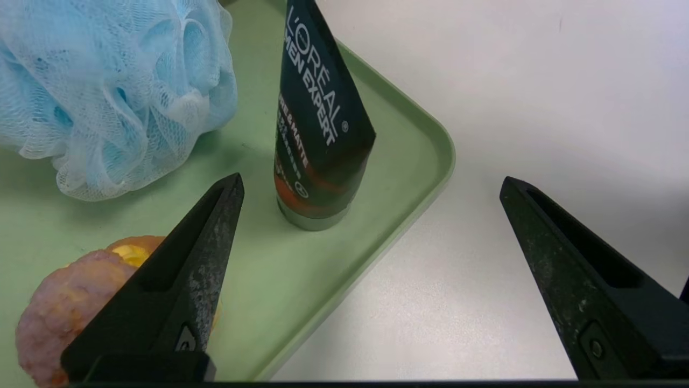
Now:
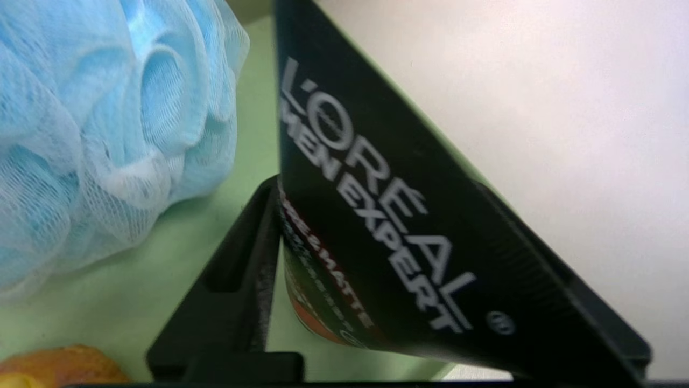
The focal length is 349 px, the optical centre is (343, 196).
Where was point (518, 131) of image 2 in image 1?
[441, 71]
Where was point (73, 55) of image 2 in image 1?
[146, 27]
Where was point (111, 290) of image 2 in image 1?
[156, 213]
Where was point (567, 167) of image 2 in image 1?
[478, 93]
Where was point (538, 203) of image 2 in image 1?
[459, 120]
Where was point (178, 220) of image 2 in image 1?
[196, 160]
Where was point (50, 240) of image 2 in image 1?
[137, 152]
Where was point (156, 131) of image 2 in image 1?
[193, 78]
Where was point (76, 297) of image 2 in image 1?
[131, 221]
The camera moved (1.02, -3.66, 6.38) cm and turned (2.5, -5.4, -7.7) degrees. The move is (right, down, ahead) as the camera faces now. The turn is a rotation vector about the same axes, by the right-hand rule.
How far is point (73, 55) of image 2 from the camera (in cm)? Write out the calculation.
Same point in image 1: (146, 27)
Lens distortion: small
With the camera's turn undone = (146, 27) rotated by (-2.5, 5.4, 7.7) degrees = (212, 31)
Disparity in x = 212 - 73 = 139 px
Pixels from centre = 212 - 343 = -131 px
Depth = (focal length * move right - pixels from centre * move ahead) / disparity = (349 * 1.02 - (-131) * 6.38) / 139 = (355.98 - (-835.78)) / 139 = 1191.76 / 139 = 8.6 cm
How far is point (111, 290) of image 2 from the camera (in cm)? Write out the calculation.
Same point in image 1: (156, 213)
Lens distortion: small
With the camera's turn undone = (156, 213) rotated by (-2.5, 5.4, 7.7) degrees = (195, 205)
Disparity in y = 205 - 290 = -85 px
Pixels from centre = 205 - 196 = 9 px
Depth = (focal length * move down - pixels from centre * move ahead) / disparity = (349 * (-3.66) - 9 * 6.38) / (-85) = (-1277.34 - 57.42) / (-85) = -1334.76 / (-85) = 15.7 cm
